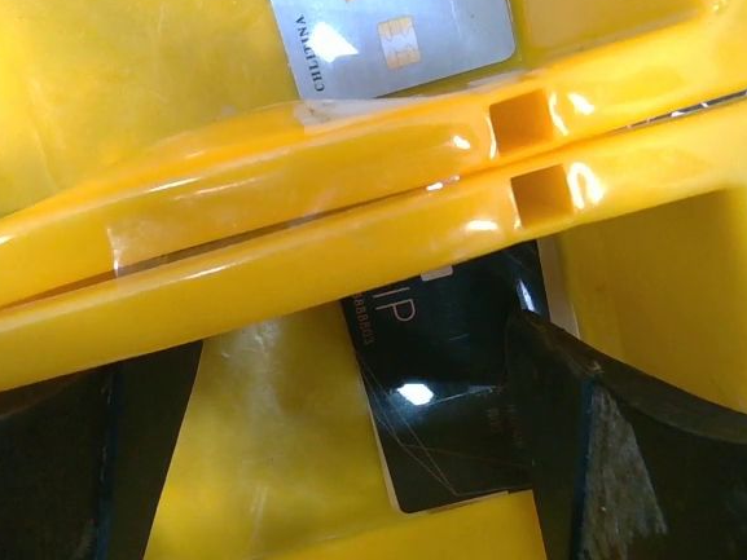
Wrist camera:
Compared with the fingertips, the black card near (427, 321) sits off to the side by 0.8 inches right.
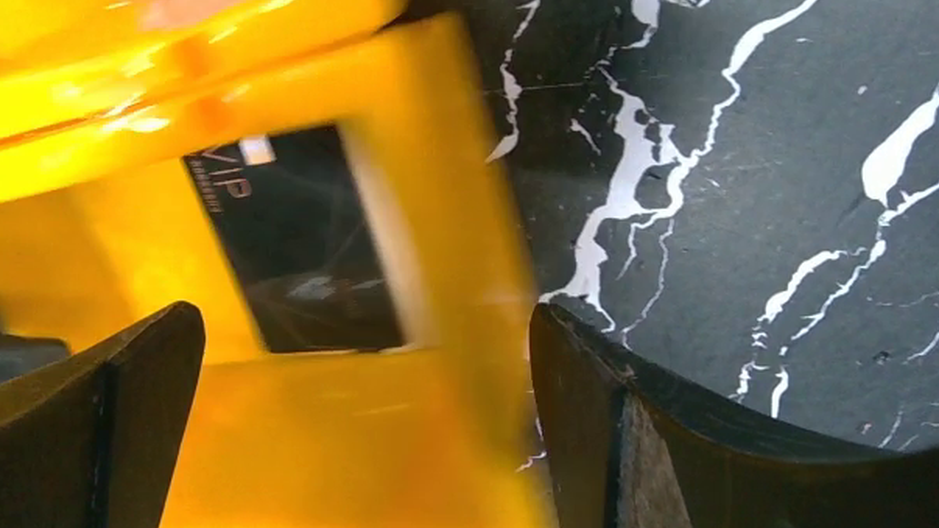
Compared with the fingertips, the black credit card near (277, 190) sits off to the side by 1.1 inches left.
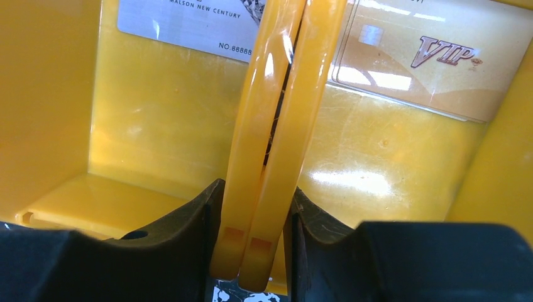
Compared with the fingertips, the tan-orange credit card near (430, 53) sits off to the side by 3.7 inches right.
